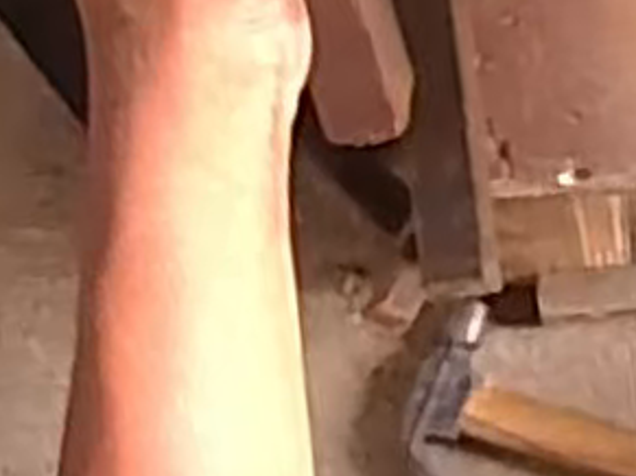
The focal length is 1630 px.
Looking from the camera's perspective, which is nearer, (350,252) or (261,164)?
(261,164)

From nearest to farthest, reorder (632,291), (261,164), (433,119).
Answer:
(261,164) < (433,119) < (632,291)

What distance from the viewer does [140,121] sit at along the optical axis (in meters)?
0.374

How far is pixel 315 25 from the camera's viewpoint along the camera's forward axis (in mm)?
415

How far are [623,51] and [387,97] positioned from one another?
0.137 metres

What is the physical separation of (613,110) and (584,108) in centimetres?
1.0

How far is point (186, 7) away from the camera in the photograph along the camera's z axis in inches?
14.53

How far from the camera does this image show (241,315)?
1.240 ft

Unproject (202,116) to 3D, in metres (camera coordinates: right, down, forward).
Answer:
(-0.026, -0.027, 0.375)

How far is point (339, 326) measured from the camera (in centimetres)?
75.9

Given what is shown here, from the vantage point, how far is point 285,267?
397mm

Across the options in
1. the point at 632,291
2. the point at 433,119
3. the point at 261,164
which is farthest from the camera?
the point at 632,291

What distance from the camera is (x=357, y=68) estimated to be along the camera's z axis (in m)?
0.428

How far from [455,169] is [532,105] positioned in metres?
0.049

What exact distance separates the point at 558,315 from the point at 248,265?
0.358 meters

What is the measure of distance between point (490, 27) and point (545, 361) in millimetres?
244

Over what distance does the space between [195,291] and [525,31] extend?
22.2 centimetres

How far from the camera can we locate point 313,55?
0.414 meters

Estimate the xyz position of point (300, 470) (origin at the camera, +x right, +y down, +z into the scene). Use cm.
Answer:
(-0.4, 5.5, 38.7)

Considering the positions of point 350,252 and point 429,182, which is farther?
point 350,252

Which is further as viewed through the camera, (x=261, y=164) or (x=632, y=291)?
(x=632, y=291)

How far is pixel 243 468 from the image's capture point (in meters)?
0.370

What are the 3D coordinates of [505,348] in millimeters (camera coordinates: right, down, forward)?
(88, 52, 759)
